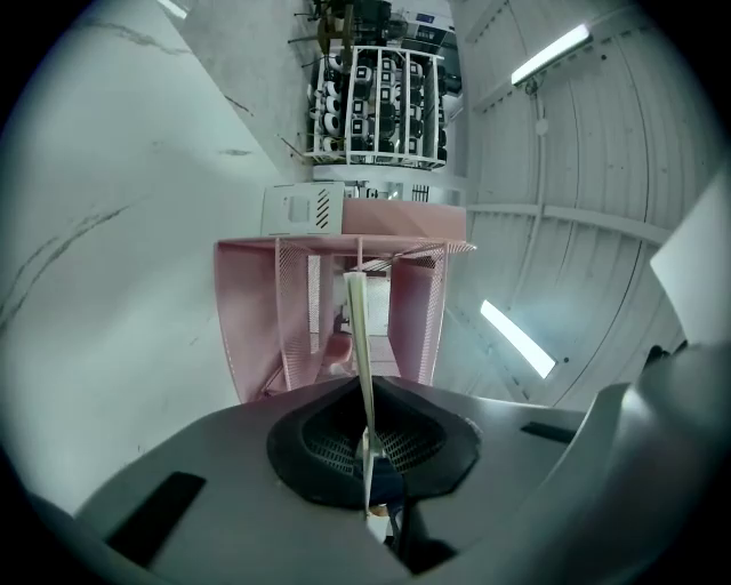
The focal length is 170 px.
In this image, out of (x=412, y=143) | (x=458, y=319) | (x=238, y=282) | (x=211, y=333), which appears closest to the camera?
(x=211, y=333)

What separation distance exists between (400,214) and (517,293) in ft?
8.095

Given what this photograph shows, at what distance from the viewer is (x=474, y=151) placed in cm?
222.0

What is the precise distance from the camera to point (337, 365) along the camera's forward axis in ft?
1.174

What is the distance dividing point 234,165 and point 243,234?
0.295 feet

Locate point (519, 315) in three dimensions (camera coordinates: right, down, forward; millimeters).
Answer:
(1945, 310, 1766)

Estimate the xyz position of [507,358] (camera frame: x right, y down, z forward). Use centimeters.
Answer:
(191.3, 90.4, 186.7)

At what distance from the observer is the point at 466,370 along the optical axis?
108.04 inches

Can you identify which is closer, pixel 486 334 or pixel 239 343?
pixel 239 343

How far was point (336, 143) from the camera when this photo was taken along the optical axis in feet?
6.595

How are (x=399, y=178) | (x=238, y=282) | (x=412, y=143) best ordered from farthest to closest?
(x=399, y=178)
(x=412, y=143)
(x=238, y=282)

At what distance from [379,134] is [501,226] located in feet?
7.321

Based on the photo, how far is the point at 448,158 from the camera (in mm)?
2430

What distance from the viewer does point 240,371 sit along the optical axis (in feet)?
0.627

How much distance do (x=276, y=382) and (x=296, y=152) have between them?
246.7 centimetres

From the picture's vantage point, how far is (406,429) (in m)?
0.067

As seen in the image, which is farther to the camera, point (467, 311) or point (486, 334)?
point (467, 311)

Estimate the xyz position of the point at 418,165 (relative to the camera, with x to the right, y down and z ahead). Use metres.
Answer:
(0.838, -2.035, 2.343)

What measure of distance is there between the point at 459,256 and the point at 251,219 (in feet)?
11.416

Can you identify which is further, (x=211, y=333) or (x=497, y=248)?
(x=497, y=248)

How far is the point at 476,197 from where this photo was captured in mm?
2556

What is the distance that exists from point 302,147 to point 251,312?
2584 millimetres

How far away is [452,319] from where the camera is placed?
3.138 meters
